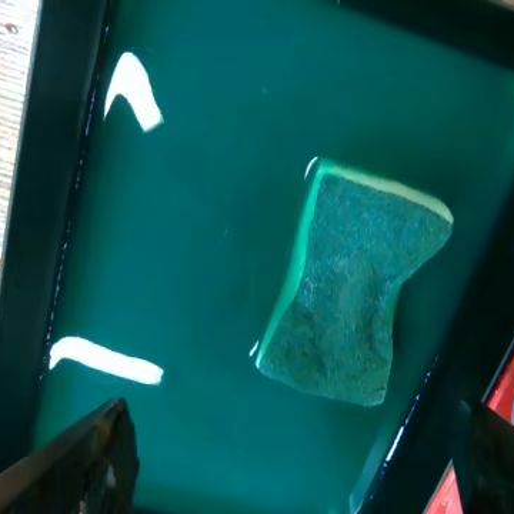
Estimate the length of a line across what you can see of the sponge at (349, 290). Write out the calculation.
True size: about 9.2 cm
Opposite edges: (315, 395), (386, 179)
Apparent size = sqrt((386 - 315)^2 + (395 - 179)^2) = 227 px
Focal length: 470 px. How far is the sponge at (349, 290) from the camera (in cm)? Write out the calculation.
Depth = focal length * true size / apparent size = 470 * 9.2 / 227 = 19.0 cm
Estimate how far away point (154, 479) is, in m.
0.235
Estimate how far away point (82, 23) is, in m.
0.160
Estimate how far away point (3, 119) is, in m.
0.186
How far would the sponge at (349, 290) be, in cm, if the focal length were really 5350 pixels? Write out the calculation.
Depth = focal length * true size / apparent size = 5350 * 9.2 / 227 = 216.8 cm
